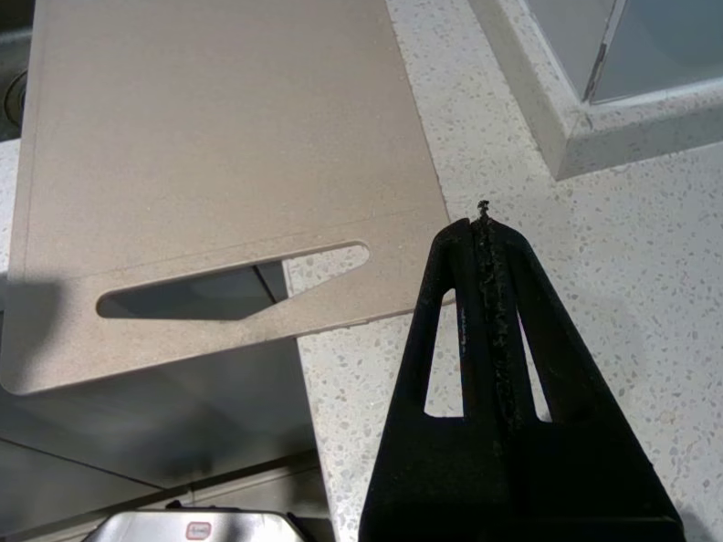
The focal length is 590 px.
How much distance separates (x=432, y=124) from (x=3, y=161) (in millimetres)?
265

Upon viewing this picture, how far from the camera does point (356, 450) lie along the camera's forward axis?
0.282m

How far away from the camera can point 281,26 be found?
0.409 meters

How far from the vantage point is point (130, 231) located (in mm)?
343

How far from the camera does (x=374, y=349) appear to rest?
30.5cm

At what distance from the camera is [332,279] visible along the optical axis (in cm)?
32.2

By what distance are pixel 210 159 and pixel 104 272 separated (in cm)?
8.8

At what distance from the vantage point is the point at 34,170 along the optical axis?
366mm

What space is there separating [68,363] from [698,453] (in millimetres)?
310

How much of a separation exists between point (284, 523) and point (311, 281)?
0.595 m

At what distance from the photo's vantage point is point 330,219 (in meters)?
0.338

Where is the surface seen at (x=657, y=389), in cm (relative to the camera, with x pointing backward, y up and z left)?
(-27.1, -5.7, -14.3)

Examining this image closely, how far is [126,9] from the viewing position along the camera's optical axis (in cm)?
42.4

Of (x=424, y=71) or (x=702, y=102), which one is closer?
(x=702, y=102)

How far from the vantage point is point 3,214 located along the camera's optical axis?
0.360 meters

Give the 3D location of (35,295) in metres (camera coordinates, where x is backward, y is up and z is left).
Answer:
(-0.333, -0.013, 0.173)

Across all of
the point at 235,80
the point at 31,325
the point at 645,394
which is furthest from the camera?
the point at 235,80

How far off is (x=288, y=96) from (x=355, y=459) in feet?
0.747

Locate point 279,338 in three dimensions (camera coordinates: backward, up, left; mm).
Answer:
(-309, -35, 41)

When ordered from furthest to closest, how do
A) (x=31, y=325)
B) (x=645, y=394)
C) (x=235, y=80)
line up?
(x=235, y=80)
(x=31, y=325)
(x=645, y=394)

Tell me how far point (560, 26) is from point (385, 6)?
0.487 ft

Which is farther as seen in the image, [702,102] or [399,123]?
[399,123]

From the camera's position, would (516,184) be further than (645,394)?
Yes
